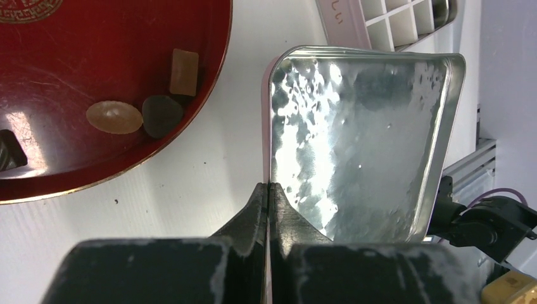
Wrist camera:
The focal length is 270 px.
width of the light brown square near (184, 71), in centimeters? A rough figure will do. ~2 centimeters.
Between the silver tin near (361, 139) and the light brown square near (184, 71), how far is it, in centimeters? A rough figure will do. ~15 centimeters.
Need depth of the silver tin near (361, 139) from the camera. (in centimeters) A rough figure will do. ~19 centimeters.
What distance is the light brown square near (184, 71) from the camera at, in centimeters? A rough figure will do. ~23 centimeters.
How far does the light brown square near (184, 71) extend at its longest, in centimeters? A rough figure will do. ~4 centimeters.
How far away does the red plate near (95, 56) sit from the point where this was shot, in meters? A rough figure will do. ~0.21 meters.
